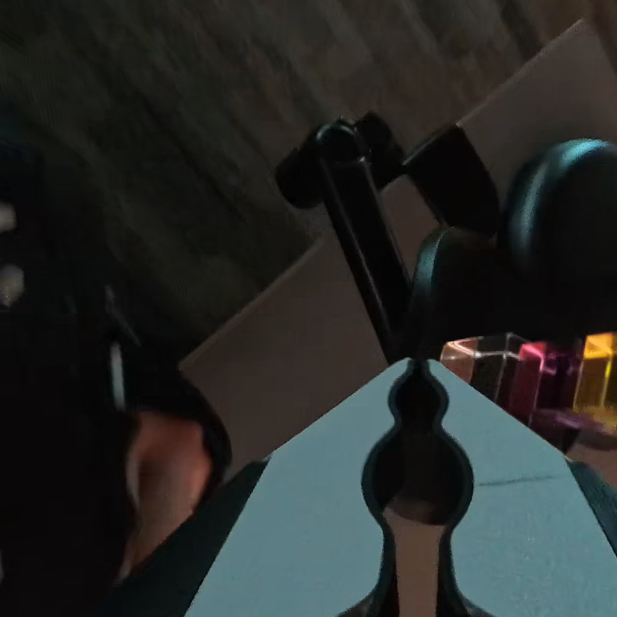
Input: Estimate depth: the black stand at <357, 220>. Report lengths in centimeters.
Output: 23.2 centimeters
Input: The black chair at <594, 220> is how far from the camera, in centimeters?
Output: 36.3 centimeters
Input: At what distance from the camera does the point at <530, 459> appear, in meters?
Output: 0.086 meters
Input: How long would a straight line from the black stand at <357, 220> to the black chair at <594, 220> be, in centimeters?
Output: 22.9 centimeters
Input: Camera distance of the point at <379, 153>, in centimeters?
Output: 34.7 centimeters
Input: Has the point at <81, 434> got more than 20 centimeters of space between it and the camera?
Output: nope
